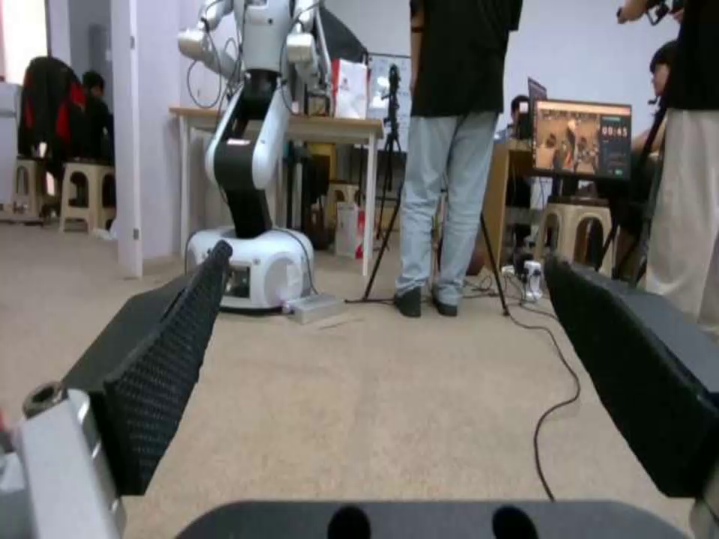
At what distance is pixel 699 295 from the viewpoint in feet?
4.135

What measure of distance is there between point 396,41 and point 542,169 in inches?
119.73

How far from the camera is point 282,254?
1442mm

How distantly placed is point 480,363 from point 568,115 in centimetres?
132.4

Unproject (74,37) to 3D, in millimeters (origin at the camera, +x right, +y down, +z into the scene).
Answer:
(-3246, -1985, 4084)

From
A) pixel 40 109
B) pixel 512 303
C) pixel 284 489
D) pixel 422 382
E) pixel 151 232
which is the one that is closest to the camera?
pixel 284 489

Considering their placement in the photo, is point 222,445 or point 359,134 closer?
point 222,445

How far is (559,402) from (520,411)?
14.8 centimetres

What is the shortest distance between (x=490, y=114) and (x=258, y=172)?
37.00 inches

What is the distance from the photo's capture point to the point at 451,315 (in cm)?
161.2

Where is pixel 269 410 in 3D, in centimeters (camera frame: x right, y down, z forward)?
(-22.1, 25.5, 88.3)

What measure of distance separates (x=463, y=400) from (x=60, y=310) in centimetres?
146.9

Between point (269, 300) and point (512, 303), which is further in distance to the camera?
point (512, 303)

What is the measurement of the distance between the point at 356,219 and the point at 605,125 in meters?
1.483

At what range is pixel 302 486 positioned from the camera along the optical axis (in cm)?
66.9

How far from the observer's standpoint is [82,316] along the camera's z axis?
1.332 metres

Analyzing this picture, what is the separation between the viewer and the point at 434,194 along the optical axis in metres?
1.569

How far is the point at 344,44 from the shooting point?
2595 millimetres

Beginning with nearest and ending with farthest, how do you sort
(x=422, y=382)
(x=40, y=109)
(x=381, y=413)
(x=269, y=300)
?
(x=381, y=413) < (x=422, y=382) < (x=269, y=300) < (x=40, y=109)

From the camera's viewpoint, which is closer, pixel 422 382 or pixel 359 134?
pixel 422 382

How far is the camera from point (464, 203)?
1.541 metres

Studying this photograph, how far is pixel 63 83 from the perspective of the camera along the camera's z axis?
10.289ft

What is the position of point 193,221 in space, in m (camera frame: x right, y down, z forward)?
(-1.143, -0.252, 2.481)
